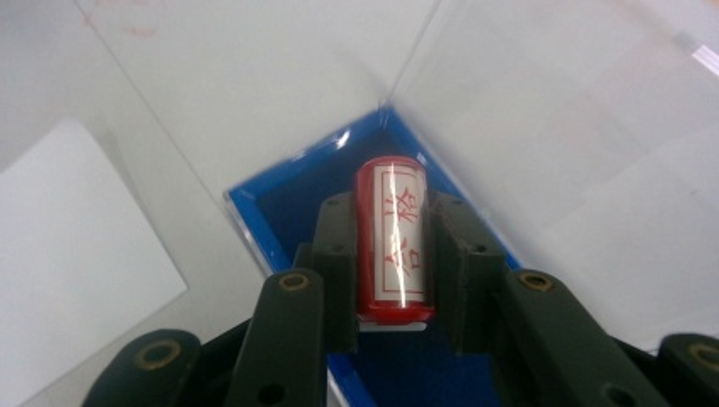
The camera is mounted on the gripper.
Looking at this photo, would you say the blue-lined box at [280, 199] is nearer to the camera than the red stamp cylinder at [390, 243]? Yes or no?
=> No.
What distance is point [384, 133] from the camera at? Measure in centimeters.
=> ~16.6 centimeters.
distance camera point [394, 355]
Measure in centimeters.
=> ~13.1 centimeters.
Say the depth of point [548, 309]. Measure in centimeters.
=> ~6.2 centimeters.
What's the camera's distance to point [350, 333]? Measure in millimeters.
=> ~77 millimeters.
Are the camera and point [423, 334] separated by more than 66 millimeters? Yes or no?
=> Yes.
